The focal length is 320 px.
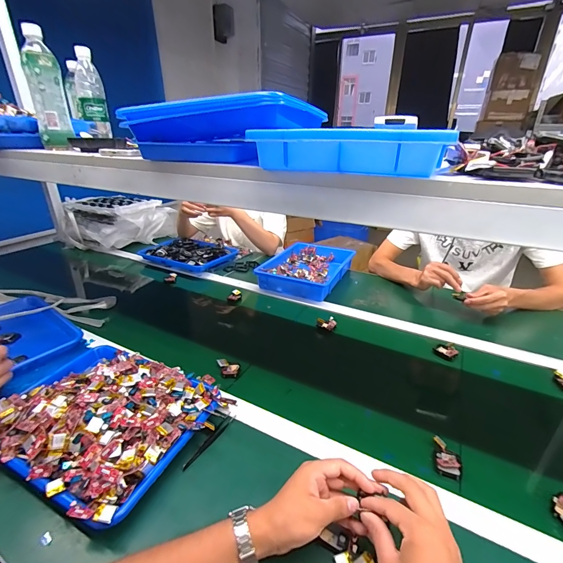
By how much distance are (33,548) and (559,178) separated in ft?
2.27

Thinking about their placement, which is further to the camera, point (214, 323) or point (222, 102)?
point (214, 323)

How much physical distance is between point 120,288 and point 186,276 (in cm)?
53.7

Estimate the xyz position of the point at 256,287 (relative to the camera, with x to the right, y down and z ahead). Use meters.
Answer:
(-0.080, 0.018, 1.003)

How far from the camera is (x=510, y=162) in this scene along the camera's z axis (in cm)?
31.3

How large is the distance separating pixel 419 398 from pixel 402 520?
95.0 centimetres

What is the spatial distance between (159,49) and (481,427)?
265.4 cm

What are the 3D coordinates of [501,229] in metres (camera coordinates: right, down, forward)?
(0.209, -0.050, 0.302)

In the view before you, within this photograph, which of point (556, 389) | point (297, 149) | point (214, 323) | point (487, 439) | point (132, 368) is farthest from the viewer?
point (214, 323)

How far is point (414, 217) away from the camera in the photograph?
34.2 cm

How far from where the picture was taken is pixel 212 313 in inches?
56.80

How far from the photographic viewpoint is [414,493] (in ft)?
1.12

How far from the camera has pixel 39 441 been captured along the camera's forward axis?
449 millimetres

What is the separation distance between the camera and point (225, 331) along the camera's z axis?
4.889ft

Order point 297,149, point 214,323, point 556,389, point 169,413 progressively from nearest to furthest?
point 297,149 < point 169,413 < point 556,389 < point 214,323

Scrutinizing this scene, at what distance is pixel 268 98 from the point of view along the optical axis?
378 millimetres

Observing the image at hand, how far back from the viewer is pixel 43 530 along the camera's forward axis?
395 mm

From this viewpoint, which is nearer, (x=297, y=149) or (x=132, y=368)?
(x=297, y=149)

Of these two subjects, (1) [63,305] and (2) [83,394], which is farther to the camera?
(1) [63,305]

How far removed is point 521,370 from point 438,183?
570 mm

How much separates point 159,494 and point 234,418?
152 mm

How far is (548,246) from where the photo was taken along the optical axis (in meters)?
0.29

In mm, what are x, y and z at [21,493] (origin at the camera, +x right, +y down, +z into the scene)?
(-364, 297, 443)
